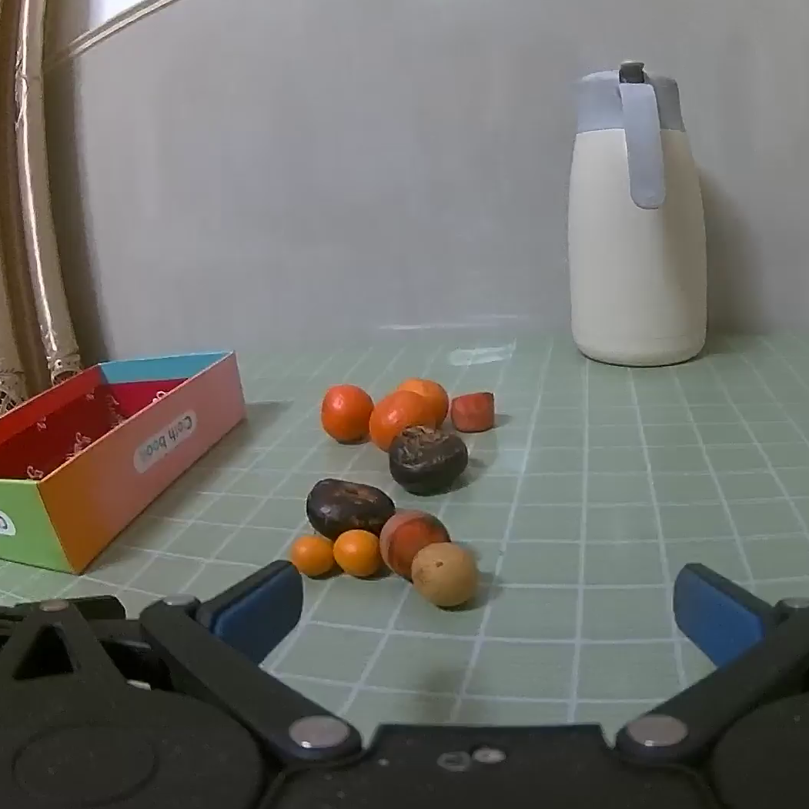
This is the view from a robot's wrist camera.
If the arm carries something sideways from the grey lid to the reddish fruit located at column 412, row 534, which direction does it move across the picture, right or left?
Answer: left
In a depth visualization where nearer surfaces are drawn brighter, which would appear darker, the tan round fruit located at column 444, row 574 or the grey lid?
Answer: the grey lid
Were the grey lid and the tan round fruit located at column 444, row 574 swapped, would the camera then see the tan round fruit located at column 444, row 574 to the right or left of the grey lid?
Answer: right
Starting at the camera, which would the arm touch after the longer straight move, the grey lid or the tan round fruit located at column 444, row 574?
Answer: the grey lid
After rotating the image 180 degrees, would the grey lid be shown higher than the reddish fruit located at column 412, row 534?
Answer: no
